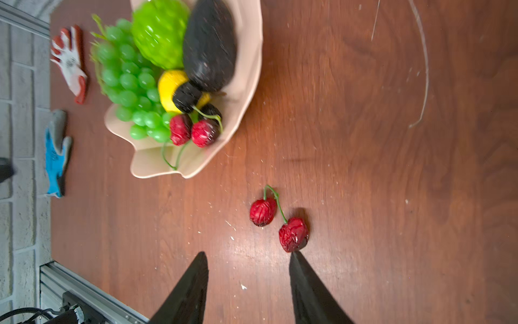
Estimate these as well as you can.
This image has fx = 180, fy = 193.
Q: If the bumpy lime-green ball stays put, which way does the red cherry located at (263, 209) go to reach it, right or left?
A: left
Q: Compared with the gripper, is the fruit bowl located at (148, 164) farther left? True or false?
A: True
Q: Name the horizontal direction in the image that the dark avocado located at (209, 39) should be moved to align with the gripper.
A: right
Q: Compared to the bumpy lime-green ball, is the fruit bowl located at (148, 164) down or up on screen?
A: down
